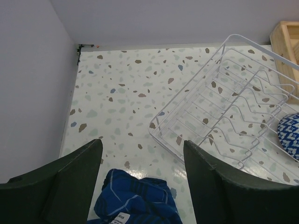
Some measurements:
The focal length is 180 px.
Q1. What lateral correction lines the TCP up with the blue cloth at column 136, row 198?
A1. 1.6 centimetres to the left.

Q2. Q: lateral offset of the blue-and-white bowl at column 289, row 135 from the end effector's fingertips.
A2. 29.4 centimetres to the right.

